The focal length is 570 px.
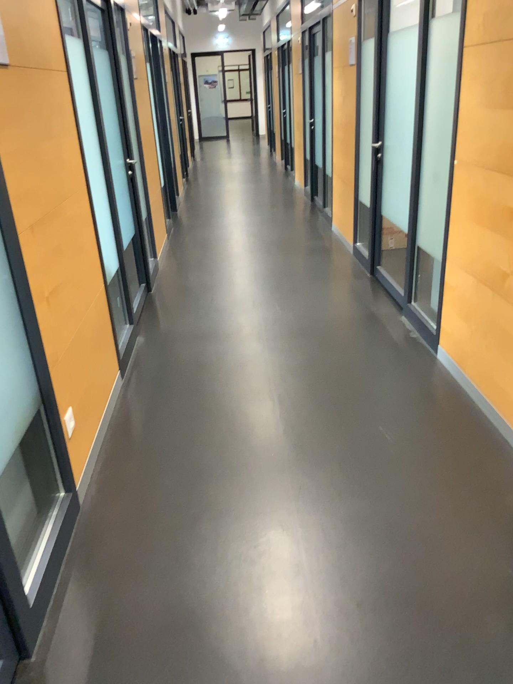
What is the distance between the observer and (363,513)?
6.91 ft

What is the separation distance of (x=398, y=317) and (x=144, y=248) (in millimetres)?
2066

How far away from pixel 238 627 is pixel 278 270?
3486mm

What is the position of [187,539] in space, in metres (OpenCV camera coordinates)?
(-0.24, 0.73, 2.03)

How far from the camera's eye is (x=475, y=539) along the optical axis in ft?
6.42

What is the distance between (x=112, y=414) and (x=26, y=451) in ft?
3.24

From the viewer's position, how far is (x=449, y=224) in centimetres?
278

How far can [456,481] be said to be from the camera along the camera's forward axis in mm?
2248

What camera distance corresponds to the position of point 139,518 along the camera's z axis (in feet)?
7.05

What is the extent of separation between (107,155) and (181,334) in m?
1.20

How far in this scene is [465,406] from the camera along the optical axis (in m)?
2.75

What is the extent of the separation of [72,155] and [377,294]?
2574mm

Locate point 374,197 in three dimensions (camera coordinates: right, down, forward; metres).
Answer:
(0.96, -1.11, 4.59)

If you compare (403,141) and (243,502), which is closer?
(243,502)

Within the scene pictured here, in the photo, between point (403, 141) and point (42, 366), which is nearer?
point (42, 366)

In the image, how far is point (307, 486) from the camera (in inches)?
89.3

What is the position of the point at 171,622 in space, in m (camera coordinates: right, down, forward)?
(-0.26, 0.87, 1.72)

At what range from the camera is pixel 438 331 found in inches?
122

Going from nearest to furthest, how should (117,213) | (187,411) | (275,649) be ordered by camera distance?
(275,649)
(187,411)
(117,213)

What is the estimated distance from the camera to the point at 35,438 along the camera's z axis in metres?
1.88

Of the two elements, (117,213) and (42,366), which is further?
(117,213)

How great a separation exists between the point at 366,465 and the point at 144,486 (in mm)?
925

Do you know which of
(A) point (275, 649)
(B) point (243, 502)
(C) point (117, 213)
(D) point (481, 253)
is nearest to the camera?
(A) point (275, 649)
